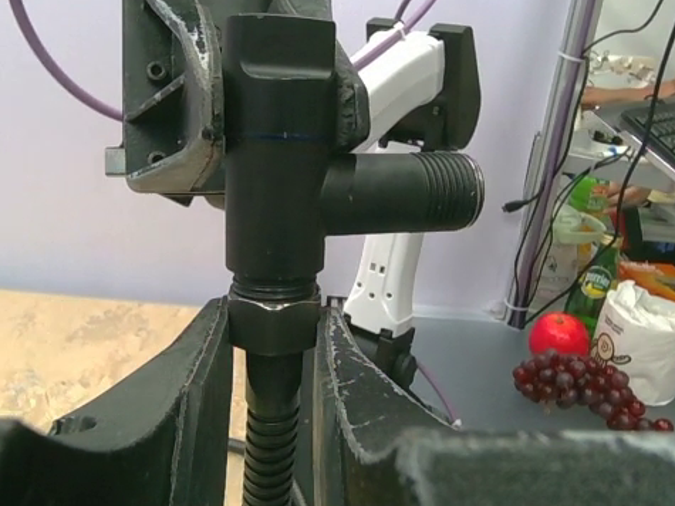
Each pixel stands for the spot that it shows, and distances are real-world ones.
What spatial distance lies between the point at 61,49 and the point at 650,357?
2.970 ft

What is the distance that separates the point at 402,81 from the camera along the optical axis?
1.504 ft

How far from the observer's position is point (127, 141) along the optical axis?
0.564 feet

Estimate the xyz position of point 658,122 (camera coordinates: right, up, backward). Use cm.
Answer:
(36.5, 14.8, -64.1)

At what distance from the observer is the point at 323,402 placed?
87mm

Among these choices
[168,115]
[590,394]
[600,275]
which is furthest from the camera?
[600,275]

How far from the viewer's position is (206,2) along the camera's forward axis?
0.620 ft

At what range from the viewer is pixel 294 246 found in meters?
0.125

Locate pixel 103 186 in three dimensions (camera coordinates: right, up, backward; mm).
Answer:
(-373, 105, -854)

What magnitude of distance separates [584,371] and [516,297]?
20.9 cm

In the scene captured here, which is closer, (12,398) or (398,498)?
(398,498)

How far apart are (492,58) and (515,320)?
0.406m

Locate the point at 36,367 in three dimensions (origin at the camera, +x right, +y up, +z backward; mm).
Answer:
(-394, -150, -706)

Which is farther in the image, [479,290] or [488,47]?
[479,290]

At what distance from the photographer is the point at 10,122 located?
2.665 feet

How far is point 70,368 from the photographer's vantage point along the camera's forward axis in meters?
0.711

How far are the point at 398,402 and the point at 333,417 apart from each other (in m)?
0.011

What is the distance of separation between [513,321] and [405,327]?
1.286 ft

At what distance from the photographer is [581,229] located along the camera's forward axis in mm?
908

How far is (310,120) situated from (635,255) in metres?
1.261

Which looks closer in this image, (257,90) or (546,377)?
(257,90)

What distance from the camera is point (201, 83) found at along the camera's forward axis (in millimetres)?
118

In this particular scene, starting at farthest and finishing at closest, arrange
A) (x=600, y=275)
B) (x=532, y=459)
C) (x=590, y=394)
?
(x=600, y=275) > (x=590, y=394) > (x=532, y=459)
